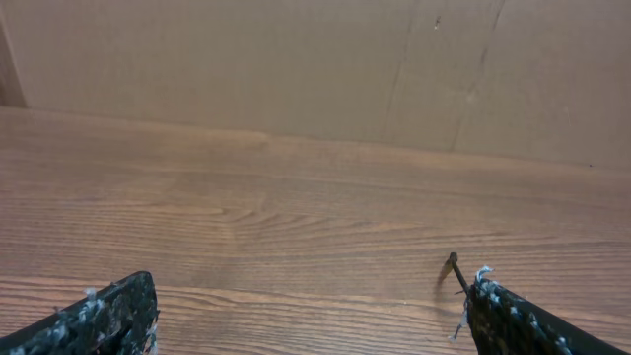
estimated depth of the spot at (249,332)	26.2 cm.
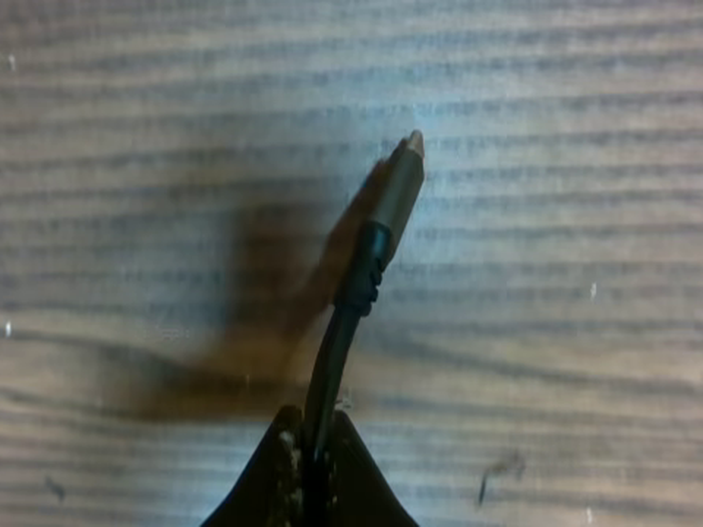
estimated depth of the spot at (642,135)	11.4 cm.
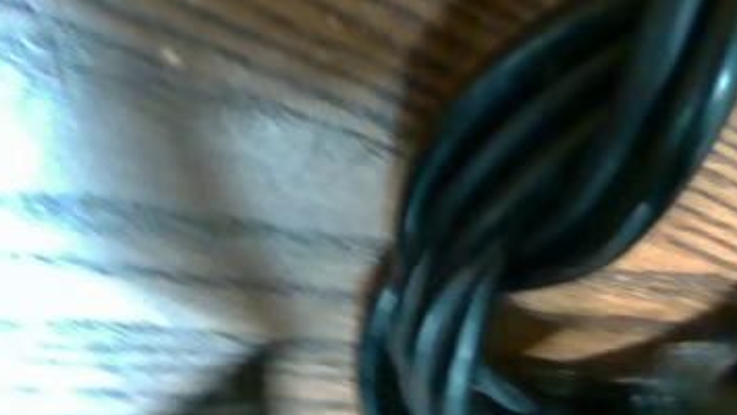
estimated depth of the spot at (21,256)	8.9 cm.
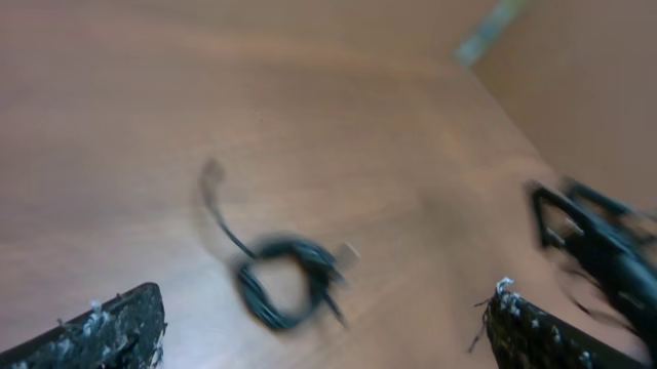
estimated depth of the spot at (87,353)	6.6 cm.
